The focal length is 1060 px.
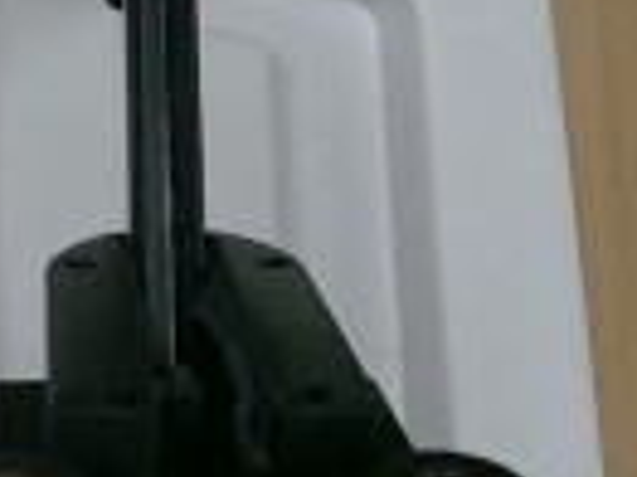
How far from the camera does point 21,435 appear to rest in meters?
0.09

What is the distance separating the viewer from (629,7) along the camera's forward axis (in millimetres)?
468

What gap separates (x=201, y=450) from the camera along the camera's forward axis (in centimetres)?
9.1

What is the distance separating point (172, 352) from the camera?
10.7 centimetres

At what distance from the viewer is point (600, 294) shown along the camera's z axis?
1.434 feet

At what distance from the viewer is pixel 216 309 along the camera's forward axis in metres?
0.10

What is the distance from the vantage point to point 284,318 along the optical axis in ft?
0.31
